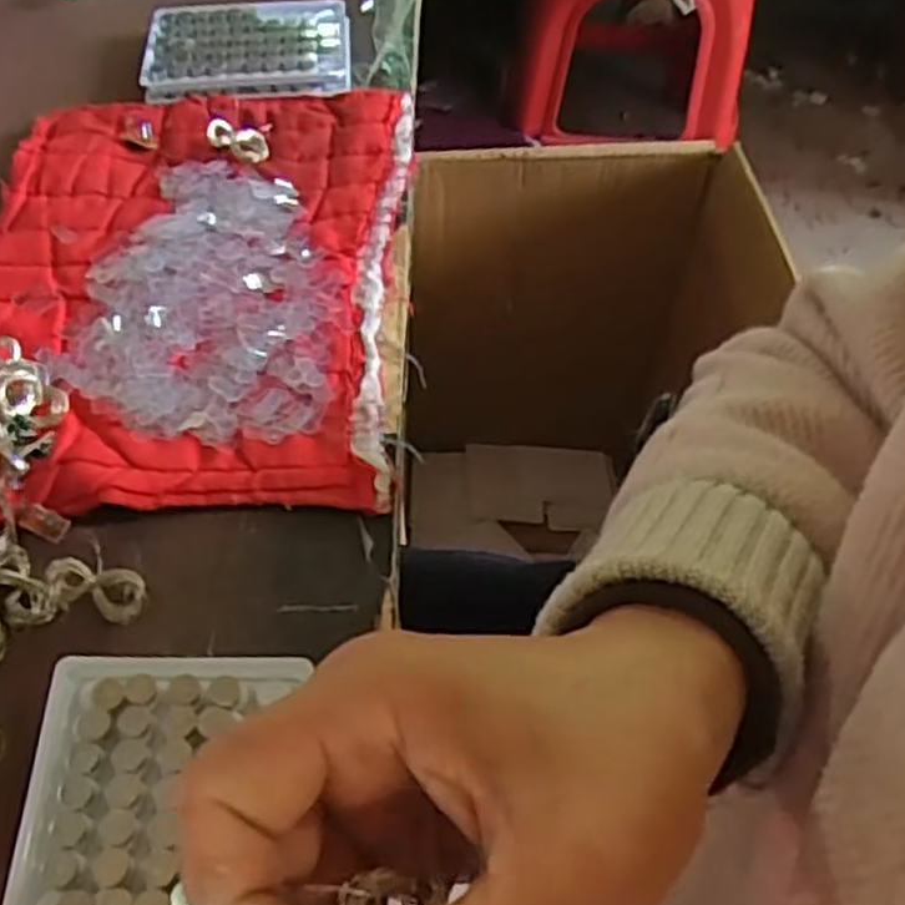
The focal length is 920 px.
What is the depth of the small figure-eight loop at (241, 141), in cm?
53.7
